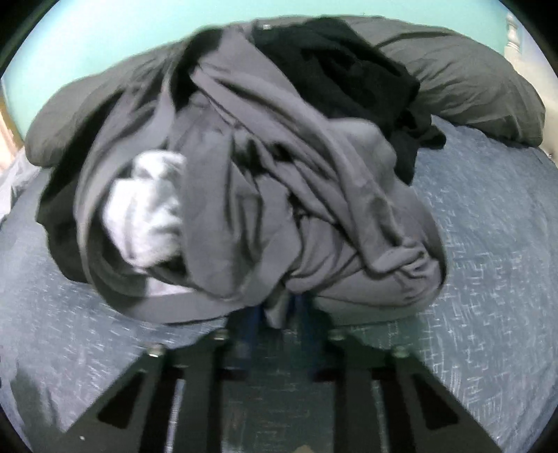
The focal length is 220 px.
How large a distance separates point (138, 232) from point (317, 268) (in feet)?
0.282

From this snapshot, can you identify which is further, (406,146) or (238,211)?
(406,146)

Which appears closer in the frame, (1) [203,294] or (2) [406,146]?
(1) [203,294]

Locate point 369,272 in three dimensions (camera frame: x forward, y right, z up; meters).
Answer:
(0.112, 0.050, -0.018)

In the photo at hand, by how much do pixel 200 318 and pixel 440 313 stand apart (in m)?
0.155

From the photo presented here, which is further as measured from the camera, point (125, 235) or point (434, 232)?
point (434, 232)

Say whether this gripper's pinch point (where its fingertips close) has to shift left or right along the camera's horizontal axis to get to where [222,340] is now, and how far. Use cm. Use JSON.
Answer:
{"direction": "left", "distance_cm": 2.3}

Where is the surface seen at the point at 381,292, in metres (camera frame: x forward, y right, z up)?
(0.112, 0.059, -0.030)

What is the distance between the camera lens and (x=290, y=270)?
103 millimetres

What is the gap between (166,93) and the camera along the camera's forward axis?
10.3 cm

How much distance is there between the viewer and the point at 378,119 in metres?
0.141

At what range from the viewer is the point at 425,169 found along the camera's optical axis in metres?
0.200

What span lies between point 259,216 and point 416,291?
4.09 inches

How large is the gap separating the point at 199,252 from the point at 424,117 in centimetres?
33.6

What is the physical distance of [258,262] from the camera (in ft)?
0.314

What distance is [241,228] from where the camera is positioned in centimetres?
8.5

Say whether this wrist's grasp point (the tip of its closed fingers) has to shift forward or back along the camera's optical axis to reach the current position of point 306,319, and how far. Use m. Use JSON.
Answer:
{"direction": "back", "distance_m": 0.034}

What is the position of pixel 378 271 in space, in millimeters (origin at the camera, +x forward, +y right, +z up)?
(105, 54, -17)

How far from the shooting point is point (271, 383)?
9.8cm

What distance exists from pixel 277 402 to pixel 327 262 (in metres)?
0.081

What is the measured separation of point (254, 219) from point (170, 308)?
8.0 centimetres

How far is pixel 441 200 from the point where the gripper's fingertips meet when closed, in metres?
0.183

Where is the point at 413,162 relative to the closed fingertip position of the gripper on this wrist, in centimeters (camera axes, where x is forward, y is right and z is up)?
(4.9, 13.7, 11.6)

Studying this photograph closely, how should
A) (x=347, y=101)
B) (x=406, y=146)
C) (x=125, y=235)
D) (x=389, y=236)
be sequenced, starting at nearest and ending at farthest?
(x=125, y=235), (x=389, y=236), (x=347, y=101), (x=406, y=146)

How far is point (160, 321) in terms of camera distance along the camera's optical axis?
0.115 meters

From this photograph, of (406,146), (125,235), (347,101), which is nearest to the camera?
(125,235)

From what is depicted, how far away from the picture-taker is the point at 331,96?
0.400ft
